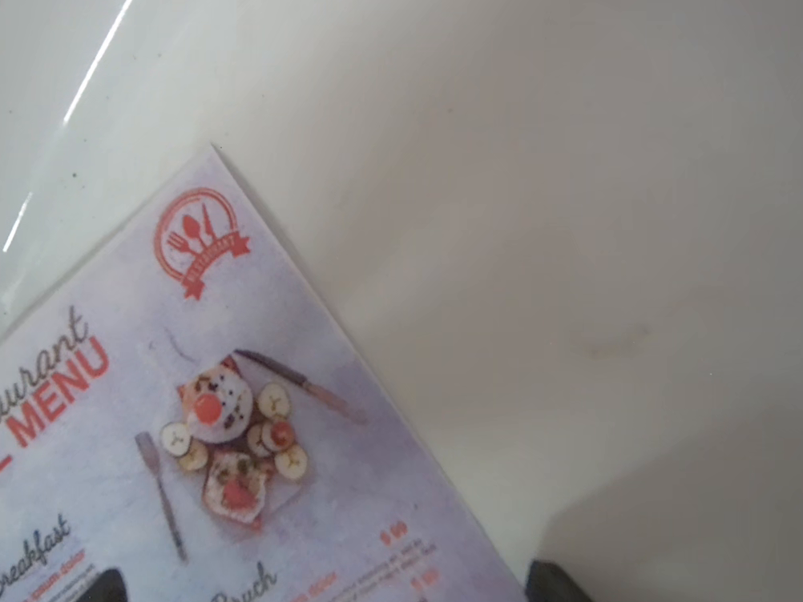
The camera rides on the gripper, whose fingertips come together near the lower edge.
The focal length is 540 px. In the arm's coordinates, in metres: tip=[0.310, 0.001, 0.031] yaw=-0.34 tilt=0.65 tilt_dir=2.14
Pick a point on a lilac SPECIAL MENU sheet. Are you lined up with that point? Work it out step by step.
Lilac SPECIAL MENU sheet: pixel (227, 484)
Spot straight below the gripper: (366, 568)
Gap right in the picture ≈ -0.029 m
Gap up in the picture ≈ 0.011 m
Picture right, in the arm's axes = (cos(yaw), sin(yaw)) = (cos(-0.34), sin(-0.34)) = (0.943, -0.333)
Picture up, in the arm's axes = (-sin(yaw), cos(yaw)) = (0.333, 0.943)
Move = gap right × picture right + gap up × picture up = -0.029 × (0.943, -0.333) + 0.011 × (0.333, 0.943) = (-0.024, 0.020) m
Target = tip + move = (0.310, 0.001) + (-0.024, 0.020) = (0.286, 0.021) m
Length of the move = √((-0.024)² + 0.020²) = 0.031 m
Lined up (within 0.02 m)? 0.031 ≥ 0.02, so no
